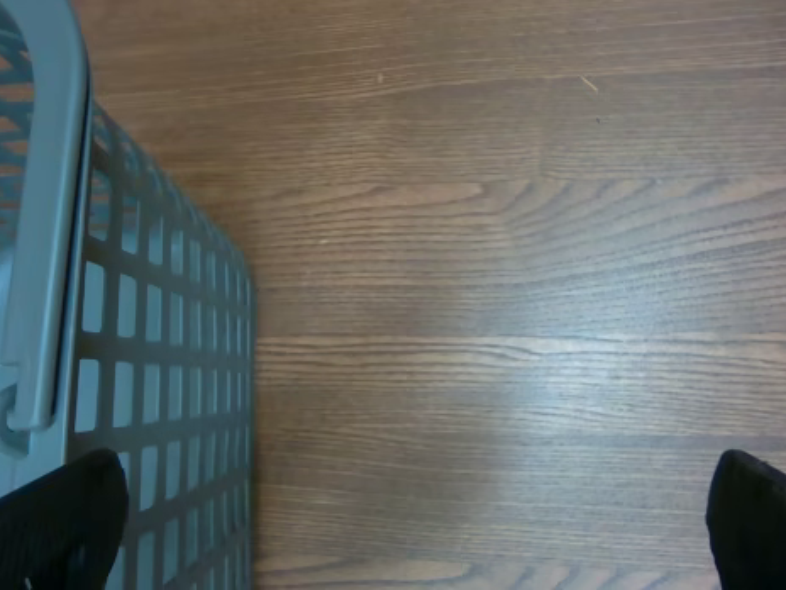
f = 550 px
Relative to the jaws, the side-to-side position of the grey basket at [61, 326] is 0.102 m left.
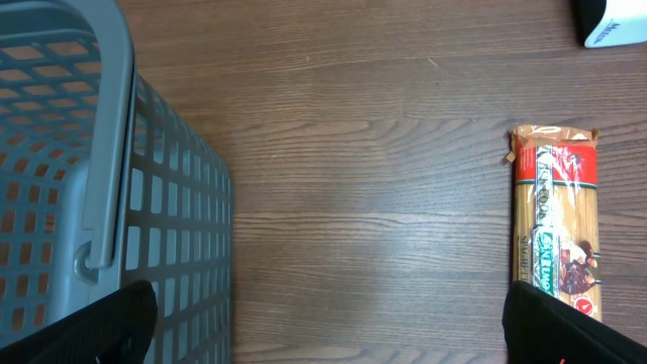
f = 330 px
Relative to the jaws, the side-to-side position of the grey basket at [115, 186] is 0.100 m left.
